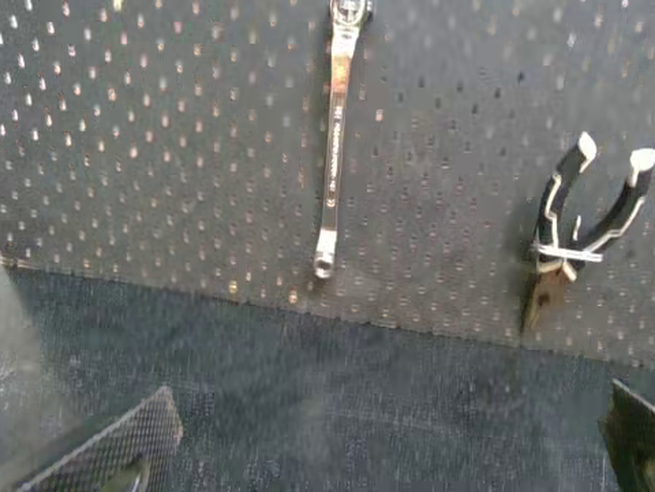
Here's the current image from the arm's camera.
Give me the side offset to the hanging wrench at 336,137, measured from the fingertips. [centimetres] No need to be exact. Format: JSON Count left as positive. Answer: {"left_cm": 4}
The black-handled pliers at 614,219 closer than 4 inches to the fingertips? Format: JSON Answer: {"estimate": false}
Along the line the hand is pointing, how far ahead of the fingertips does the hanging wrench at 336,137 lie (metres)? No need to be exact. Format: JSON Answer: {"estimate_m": 0.23}
